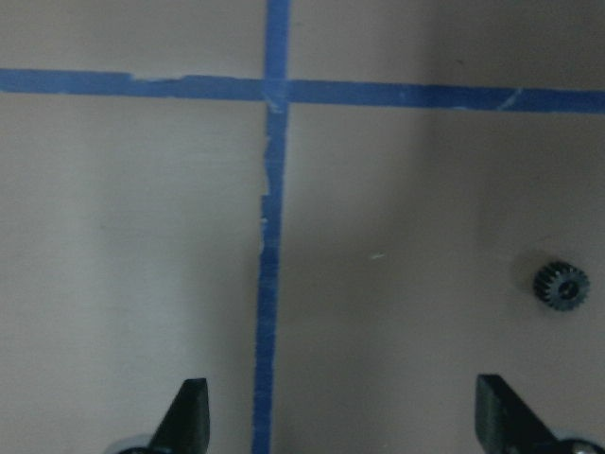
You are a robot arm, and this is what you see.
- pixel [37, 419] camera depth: 231mm
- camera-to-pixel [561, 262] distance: 211mm
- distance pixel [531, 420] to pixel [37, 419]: 238mm
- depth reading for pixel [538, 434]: 110mm
